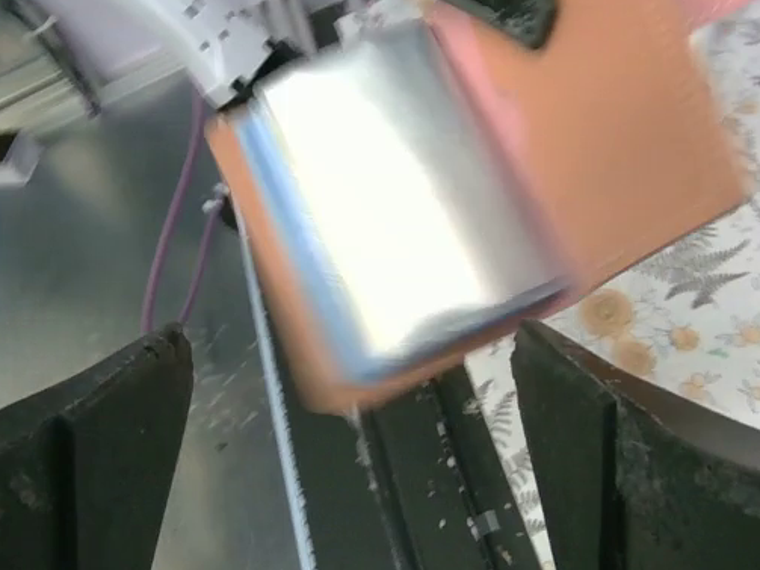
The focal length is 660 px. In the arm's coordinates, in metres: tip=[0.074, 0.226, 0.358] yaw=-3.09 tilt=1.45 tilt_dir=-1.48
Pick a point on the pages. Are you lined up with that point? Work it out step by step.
Pages: at (404, 201)
Where the gripper would land, going straight down: (395, 387)
Offset right in the picture ≈ 0.010 m
Offset up in the picture ≈ 0.048 m
Picture right, in the arm's axes = (cos(yaw), sin(yaw)) = (cos(-3.09), sin(-3.09)) = (-0.999, -0.052)
Picture up, in the arm's axes = (-sin(yaw), cos(yaw)) = (0.052, -0.999)
Move = offset right · picture right + offset up · picture up = 0.010 · (-0.999, -0.052) + 0.048 · (0.052, -0.999) = (-0.007, -0.048) m
Goal = tip + move = (0.074, 0.226) + (-0.007, -0.048) = (0.067, 0.178) m
Distance to move = √((-0.007)² + (-0.048)²) = 0.049 m
Lined up (within 0.02 m)? 0.049 ≥ 0.02, so no
